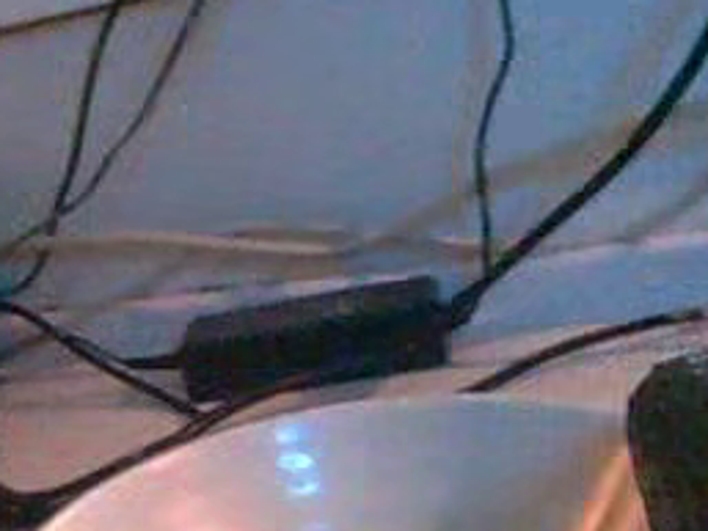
What's the z-distance of the spot at pixel (103, 81) from the camera?
23.0in

Are the camera and the spot at pixel (128, 526) separated by more than 21in? True or false?
false

In this image, which is closer: the spot at pixel (172, 345) or the spot at pixel (304, 502)?
the spot at pixel (304, 502)

I need the actual distance from the spot at pixel (128, 526) to the spot at pixel (274, 257), not the on-screen one.
12.3in

What depth does the camera see the spot at pixel (249, 348) at?
21.5in

Checking: how far is the spot at pixel (544, 444) from my camera right now?
11.6in

